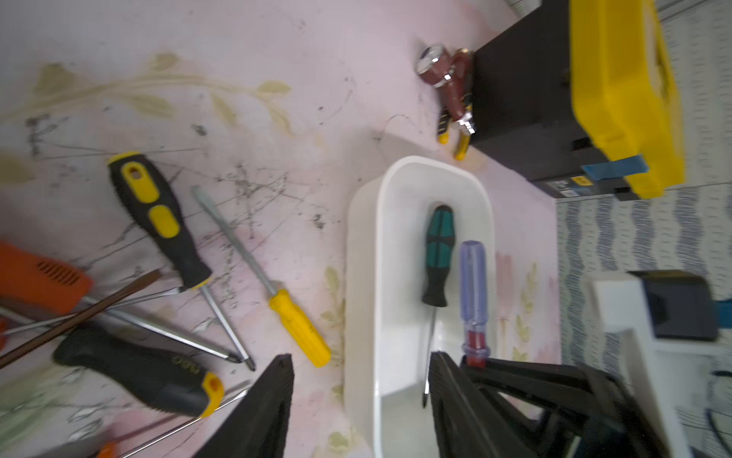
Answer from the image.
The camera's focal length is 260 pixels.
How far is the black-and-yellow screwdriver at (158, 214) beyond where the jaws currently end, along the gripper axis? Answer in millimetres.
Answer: ~75mm
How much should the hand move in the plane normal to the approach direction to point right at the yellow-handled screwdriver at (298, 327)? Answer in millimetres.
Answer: 49mm left; 73mm down
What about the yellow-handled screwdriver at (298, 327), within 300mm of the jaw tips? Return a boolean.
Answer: true
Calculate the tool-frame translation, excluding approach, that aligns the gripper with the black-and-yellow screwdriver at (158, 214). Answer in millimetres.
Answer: 120mm left; 24mm up
